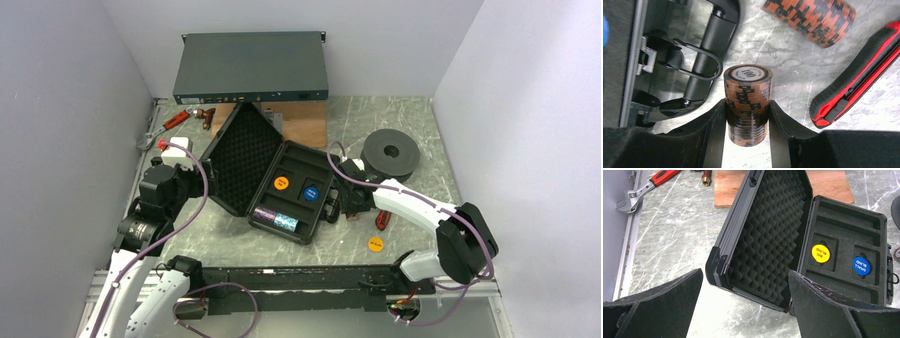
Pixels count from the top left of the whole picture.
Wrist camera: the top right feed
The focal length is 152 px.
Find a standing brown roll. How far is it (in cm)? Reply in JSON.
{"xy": [747, 101], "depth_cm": 11.4}
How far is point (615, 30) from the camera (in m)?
0.095
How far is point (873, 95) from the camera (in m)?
0.195
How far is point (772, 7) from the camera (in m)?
0.112
